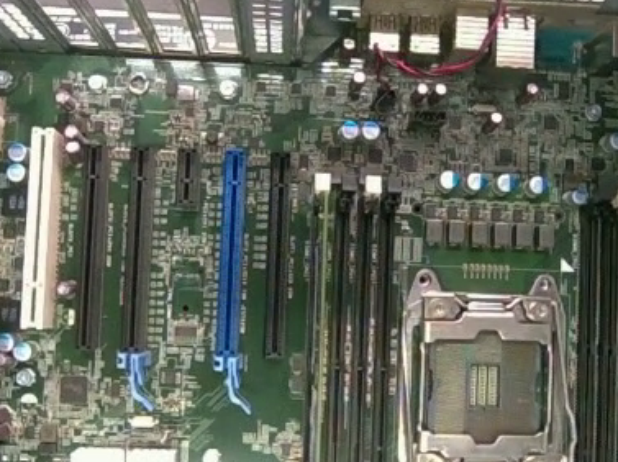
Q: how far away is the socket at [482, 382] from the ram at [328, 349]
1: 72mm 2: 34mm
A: 1: 72mm
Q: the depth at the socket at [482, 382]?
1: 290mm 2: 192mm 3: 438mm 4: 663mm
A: 1: 290mm
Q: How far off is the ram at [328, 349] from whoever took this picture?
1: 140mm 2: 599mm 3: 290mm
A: 3: 290mm
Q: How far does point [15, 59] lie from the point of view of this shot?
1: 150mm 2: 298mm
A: 2: 298mm
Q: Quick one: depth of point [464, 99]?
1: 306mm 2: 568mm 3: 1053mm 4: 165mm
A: 1: 306mm
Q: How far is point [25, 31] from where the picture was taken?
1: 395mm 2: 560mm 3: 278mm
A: 3: 278mm
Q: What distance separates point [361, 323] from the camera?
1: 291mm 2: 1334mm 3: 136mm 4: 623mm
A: 1: 291mm
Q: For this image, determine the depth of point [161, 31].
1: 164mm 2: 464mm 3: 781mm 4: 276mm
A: 4: 276mm
